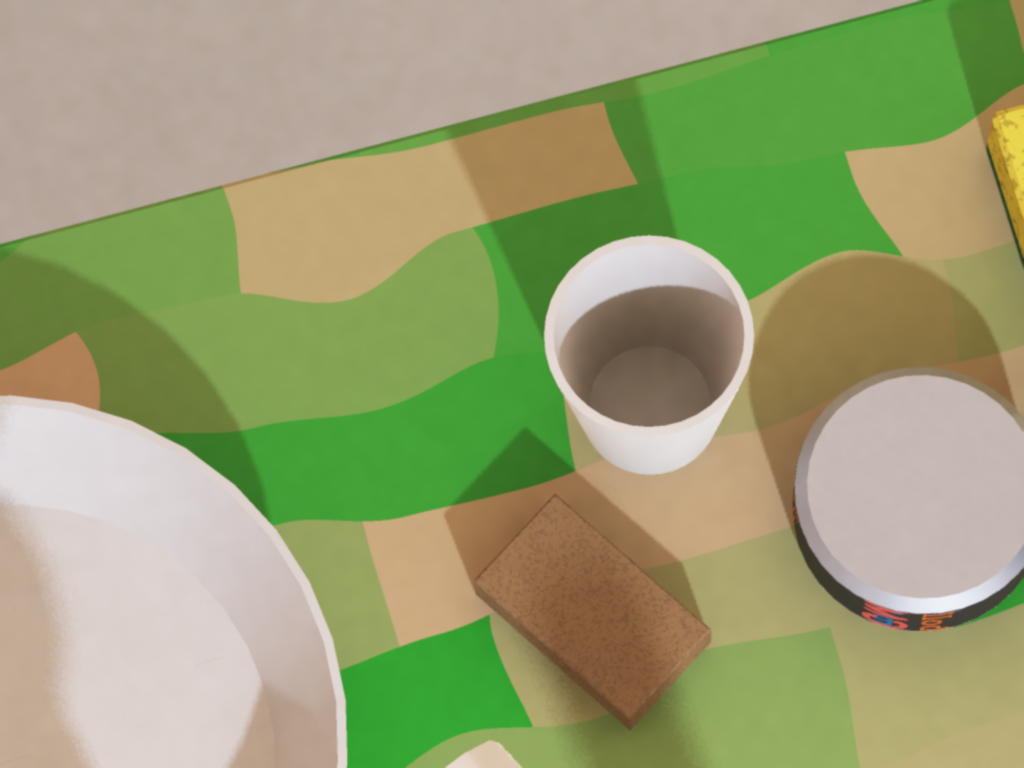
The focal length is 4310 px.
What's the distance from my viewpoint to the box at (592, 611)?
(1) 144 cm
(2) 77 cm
1
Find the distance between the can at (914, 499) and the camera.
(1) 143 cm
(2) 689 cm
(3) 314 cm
1
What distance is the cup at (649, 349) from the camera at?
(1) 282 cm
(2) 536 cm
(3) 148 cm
3
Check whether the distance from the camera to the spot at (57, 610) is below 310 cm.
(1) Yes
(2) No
1
